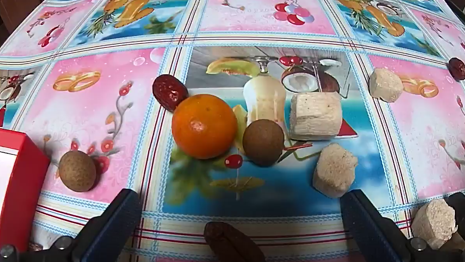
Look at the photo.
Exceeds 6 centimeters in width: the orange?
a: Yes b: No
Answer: b
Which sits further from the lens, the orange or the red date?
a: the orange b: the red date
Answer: a
